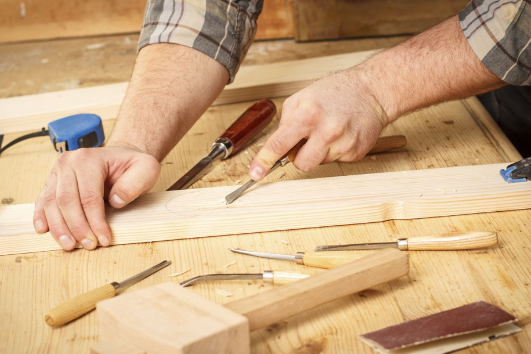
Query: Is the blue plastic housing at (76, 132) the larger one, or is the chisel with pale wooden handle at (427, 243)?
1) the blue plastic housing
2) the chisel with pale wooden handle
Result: 2) the chisel with pale wooden handle
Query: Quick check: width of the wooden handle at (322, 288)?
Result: 30 millimeters
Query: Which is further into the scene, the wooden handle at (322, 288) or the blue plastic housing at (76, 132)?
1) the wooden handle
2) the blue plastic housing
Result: 2) the blue plastic housing
